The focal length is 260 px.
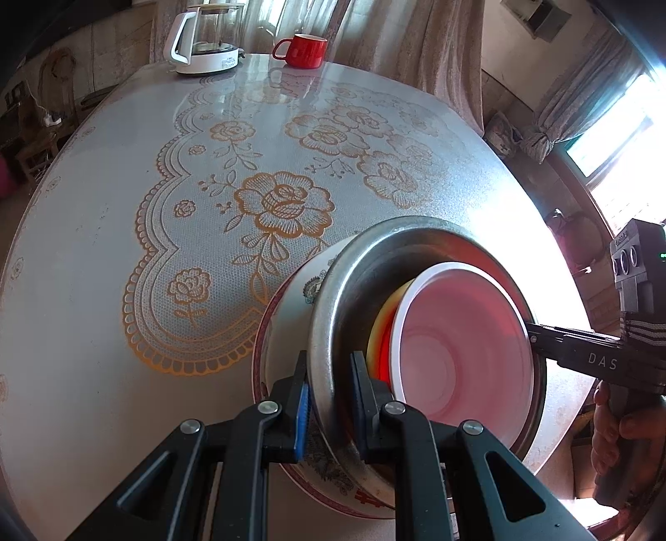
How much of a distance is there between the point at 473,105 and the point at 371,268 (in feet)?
7.26

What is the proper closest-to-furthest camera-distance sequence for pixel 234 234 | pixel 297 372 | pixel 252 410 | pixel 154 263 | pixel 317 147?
pixel 252 410 → pixel 297 372 → pixel 154 263 → pixel 234 234 → pixel 317 147

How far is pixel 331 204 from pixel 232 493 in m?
0.24

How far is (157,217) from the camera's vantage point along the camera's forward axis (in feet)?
0.58

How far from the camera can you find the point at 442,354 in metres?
0.16

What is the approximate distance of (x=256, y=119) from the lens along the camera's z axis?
0.28m

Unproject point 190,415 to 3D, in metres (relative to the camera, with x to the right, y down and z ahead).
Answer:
(-0.088, 0.078, 0.129)

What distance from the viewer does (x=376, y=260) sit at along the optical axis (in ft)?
0.44

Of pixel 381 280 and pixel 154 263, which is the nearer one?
pixel 381 280

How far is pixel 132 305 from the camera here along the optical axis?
144 millimetres

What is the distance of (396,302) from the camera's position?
119mm

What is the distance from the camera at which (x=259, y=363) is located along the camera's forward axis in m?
0.13

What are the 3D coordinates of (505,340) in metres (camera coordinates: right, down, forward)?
(0.117, 0.033, 0.140)

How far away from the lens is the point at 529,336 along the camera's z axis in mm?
137

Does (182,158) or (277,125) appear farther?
(277,125)

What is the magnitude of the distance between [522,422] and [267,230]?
23.7 cm

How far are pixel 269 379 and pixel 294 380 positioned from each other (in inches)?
1.25

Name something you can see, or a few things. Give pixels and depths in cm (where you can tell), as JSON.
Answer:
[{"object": "steel bowl", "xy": [349, 300], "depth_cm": 12.7}, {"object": "glass kettle", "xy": [206, 40]}, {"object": "flower-patterned ceramic bowl", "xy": [287, 316], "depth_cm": 13.6}, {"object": "lace-print table", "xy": [104, 291]}, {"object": "white bowl", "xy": [462, 357], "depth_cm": 15.8}, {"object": "red mug", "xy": [301, 50]}]
